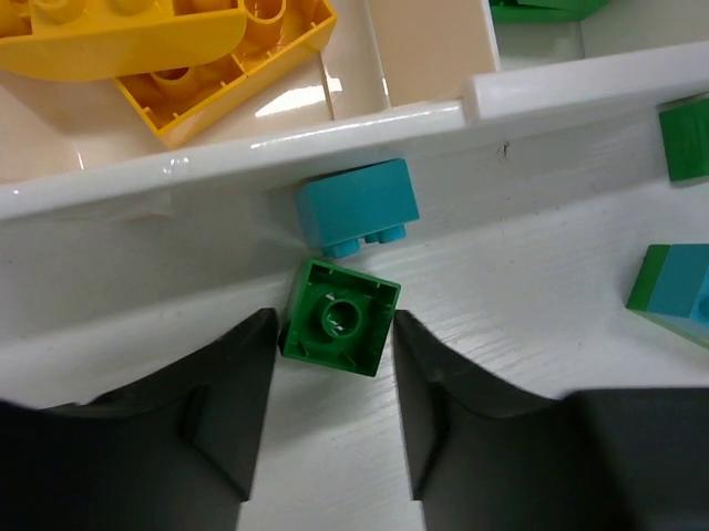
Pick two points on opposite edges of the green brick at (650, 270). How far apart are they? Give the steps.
Real span ~ 3.1 cm
Opposite edges: (635, 310), (660, 245)
Span in pixels = sqrt((660 - 635)**2 + (310 - 245)**2) = 70 px
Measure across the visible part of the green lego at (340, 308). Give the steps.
Real span ~ 3.1 cm
Opposite edges: (325, 365), (351, 270)
Span in pixels = sqrt((351 - 325)**2 + (365 - 270)**2) = 98 px
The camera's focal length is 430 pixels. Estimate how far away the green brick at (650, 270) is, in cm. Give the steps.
Depth = focal length * real span / span in pixels = 430 * 3.1 / 70 = 19.0 cm
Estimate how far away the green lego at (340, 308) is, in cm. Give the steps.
Depth = focal length * real span / span in pixels = 430 * 3.1 / 98 = 13.6 cm
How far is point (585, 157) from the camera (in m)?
0.18
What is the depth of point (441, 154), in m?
0.16
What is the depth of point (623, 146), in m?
0.18
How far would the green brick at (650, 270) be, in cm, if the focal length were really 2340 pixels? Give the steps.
Depth = focal length * real span / span in pixels = 2340 * 3.1 / 70 = 103.6 cm
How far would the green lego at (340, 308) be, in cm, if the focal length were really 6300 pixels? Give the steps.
Depth = focal length * real span / span in pixels = 6300 * 3.1 / 98 = 199.3 cm
